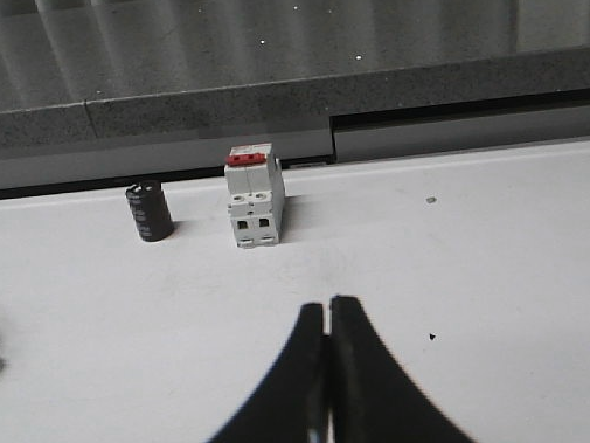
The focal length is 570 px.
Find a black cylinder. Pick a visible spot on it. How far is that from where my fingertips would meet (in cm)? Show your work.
Where the fingertips would meet: pixel (340, 345), depth ≈ 11.7 cm
Black cylinder: pixel (146, 198), depth ≈ 47.4 cm
Forward = object depth - fingertip depth = 47.4 - 11.7 = 35.7 cm
Right of the fingertips ≈ -15.0 cm
Down from the fingertips ≈ -2.3 cm
Total distance = √(forward² + right² + down²) = √(35.7² + (-15.0)² + (-2.3)²) = 38.8 cm
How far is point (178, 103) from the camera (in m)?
0.546
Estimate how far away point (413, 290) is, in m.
0.397
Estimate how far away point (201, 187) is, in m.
0.571
